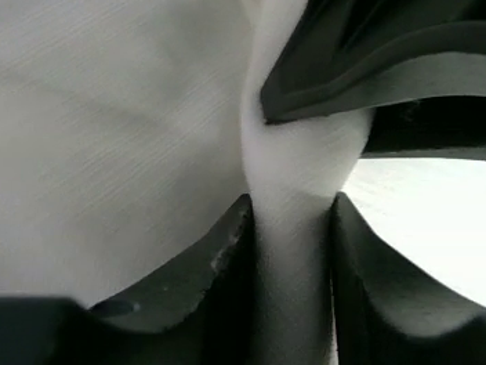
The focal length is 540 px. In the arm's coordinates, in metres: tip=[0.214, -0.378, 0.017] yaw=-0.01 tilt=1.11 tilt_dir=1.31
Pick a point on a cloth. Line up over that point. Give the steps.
Cloth: at (51, 53)
Spot straight below the gripper: (287, 205)
Offset right in the picture ≈ -0.062 m
Offset up in the picture ≈ 0.036 m
Picture right, in the arm's axes = (cos(yaw), sin(yaw)) = (cos(-0.01), sin(-0.01)) = (1.000, -0.010)
Picture up, in the arm's axes = (-sin(yaw), cos(yaw)) = (0.010, 1.000)
Move = offset right * picture right + offset up * picture up = -0.062 * (1.000, -0.010) + 0.036 * (0.010, 1.000) = (-0.062, 0.037) m
Target = tip + move = (0.214, -0.378) + (-0.062, 0.037) = (0.152, -0.341) m
Length of the move = sqrt((-0.062)^2 + 0.037^2) = 0.072 m
Already lined up (within 0.02 m)? 0.072 >= 0.02, so no
